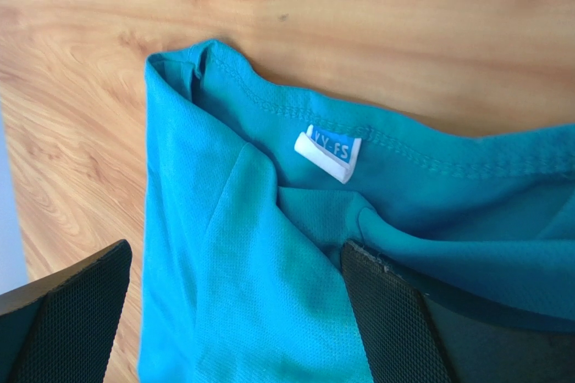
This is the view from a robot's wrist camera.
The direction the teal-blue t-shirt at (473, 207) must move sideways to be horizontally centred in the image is left.
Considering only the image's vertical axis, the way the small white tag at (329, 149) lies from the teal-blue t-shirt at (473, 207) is up.
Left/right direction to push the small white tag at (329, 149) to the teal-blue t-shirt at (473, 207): right.
